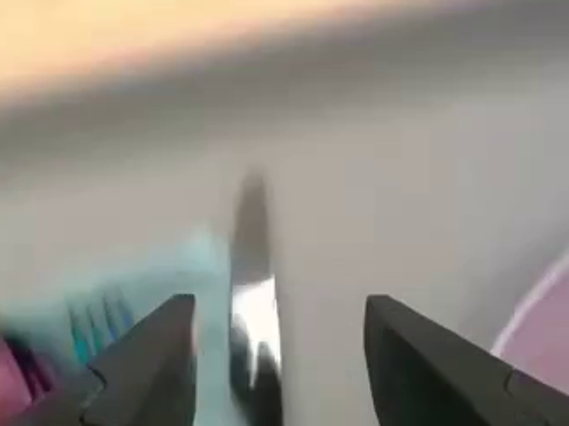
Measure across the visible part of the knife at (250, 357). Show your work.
Physical size ≈ 1.9 cm
Edges: (230, 359), (281, 355)
Apparent size = √((281 - 230)² + (359 - 355)²) = 51 px
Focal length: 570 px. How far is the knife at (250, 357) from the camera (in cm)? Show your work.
Distance = focal length · physical size / apparent size = 570 · 1.9 / 51 = 21.2 cm
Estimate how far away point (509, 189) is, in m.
0.214
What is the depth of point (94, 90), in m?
0.231
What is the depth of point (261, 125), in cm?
22.3
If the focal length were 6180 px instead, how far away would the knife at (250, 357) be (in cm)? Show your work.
Distance = focal length · physical size / apparent size = 6180 · 1.9 / 51 = 230.2 cm
